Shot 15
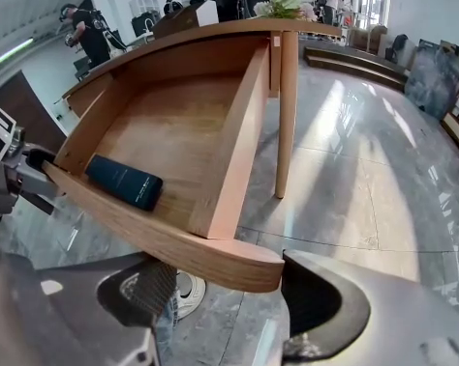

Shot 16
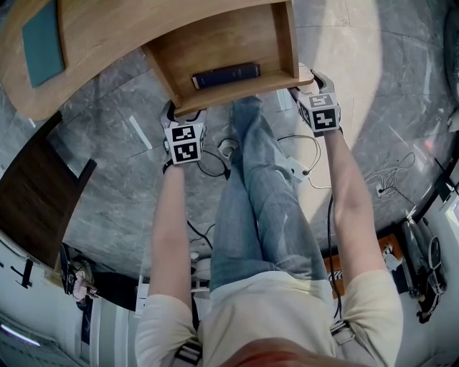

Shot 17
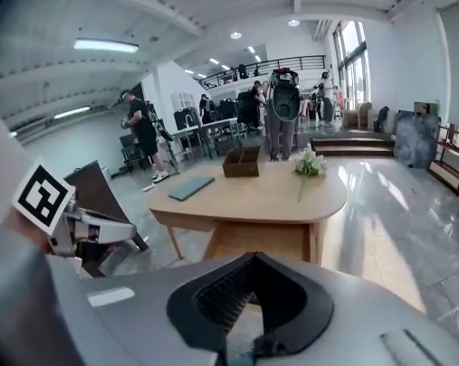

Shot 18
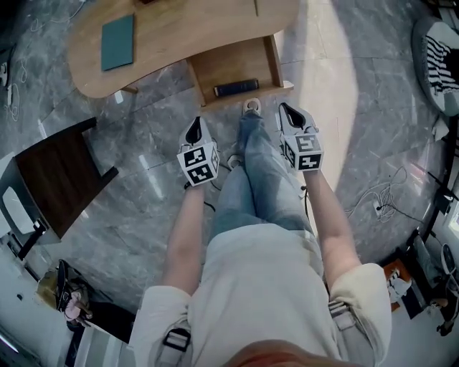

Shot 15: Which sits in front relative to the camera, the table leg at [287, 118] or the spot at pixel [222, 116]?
The spot at pixel [222, 116], it seems.
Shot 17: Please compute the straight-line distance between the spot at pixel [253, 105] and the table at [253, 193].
That's roughly 3374 millimeters.
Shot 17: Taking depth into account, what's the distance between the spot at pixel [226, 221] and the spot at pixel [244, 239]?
roughly 110 millimeters
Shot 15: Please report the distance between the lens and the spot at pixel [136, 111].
About 258 millimeters.
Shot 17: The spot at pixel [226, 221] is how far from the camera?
About 544 millimeters from the camera.
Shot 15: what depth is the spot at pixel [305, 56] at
1524 millimeters, roughly.
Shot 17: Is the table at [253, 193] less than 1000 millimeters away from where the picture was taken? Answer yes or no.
Yes
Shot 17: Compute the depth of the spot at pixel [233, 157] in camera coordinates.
It's roughly 772 millimeters from the lens.
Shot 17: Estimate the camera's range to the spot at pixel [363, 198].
The depth is 809 millimeters.
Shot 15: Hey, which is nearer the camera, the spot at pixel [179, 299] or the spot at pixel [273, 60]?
Pretty sure it's the spot at pixel [273, 60].
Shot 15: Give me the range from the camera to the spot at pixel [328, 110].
Around 739 millimeters.
